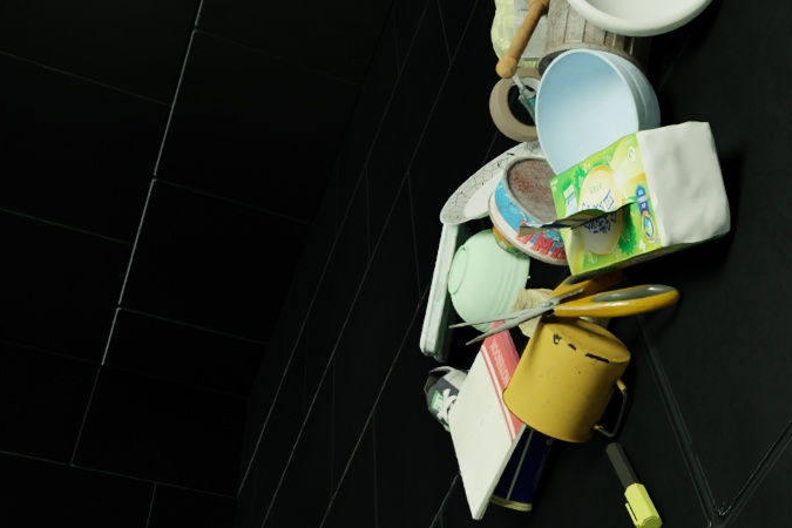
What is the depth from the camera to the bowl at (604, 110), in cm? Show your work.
Edges: (537, 138), (651, 84)
True size parallel to the image plane ≈ 13.2 cm
Apparent size = √((651 - 537)² + (138 - 84)²) = 126 px
Focal length ≈ 1080 px
Depth = focal length × true size / apparent size = 1080 × 13.2 / 126 = 113.1 cm
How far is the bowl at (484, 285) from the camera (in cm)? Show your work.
Edges: (517, 252), (466, 323)
True size parallel to the image plane ≈ 11.6 cm
Apparent size = √((517 - 466)² + (323 - 252)²) = 87 px
Depth = focal length × true size / apparent size = 1080 × 11.6 / 87 = 144.0 cm
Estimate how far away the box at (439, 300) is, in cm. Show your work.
Edges: (452, 223), (431, 358)
True size parallel to the image plane ≈ 19.5 cm
Apparent size = √((452 - 431)² + (358 - 223)²) = 137 px
Depth = focal length × true size / apparent size = 1080 × 19.5 / 137 = 153.7 cm
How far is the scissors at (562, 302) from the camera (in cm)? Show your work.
Edges: (486, 321), (676, 289)
True size parallel to the image plane ≈ 18.5 cm
Apparent size = √((676 - 486)² + (321 - 289)²) = 193 px
Depth = focal length × true size / apparent size = 1080 × 18.5 / 193 = 103.5 cm
